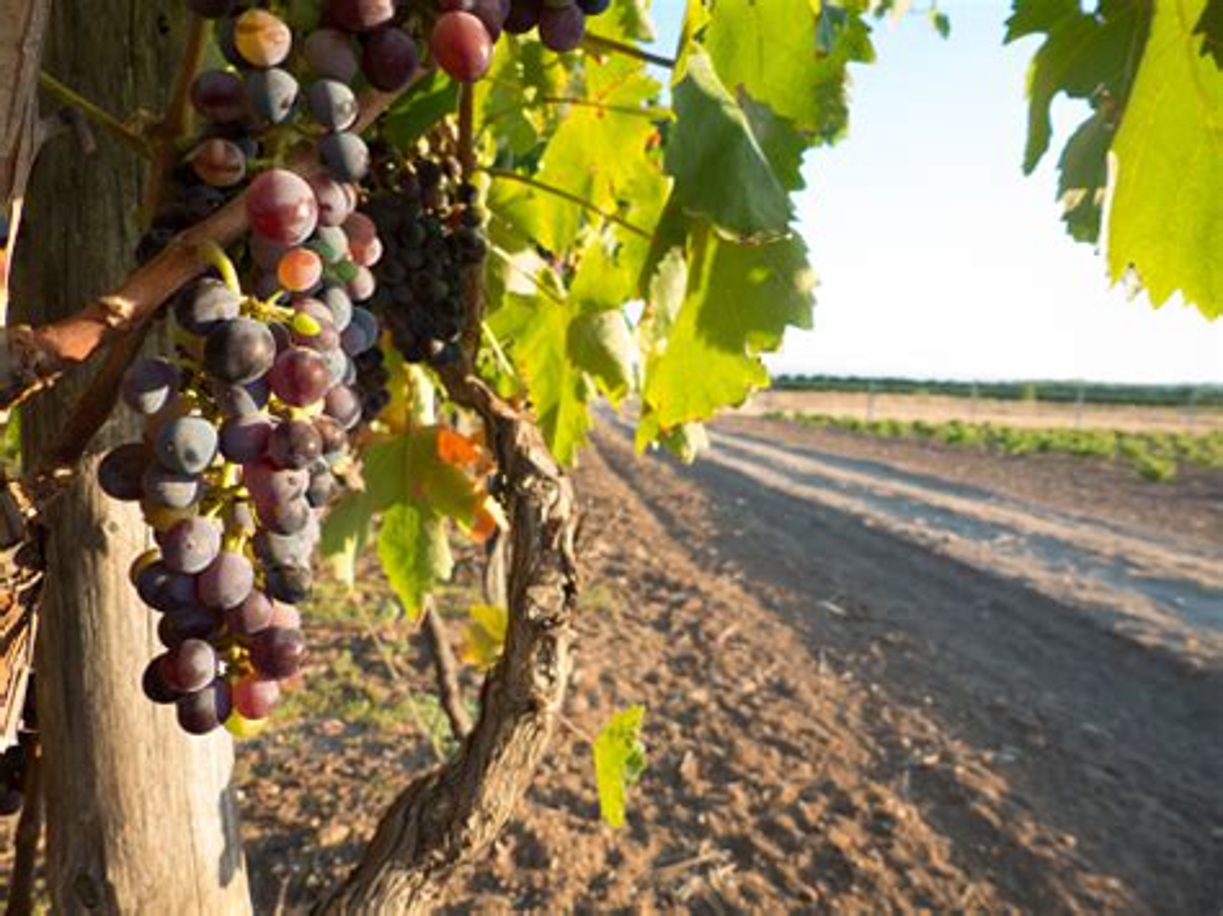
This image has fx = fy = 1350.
Q: Before the grasp: does the dark grape near (282, 207) fit within a 4 cm grip aperture? Yes or no?
A: yes
Q: How far away does the grape cluster near (238, 470) sit from the point where this was shot? (Unit: cm)
A: 35
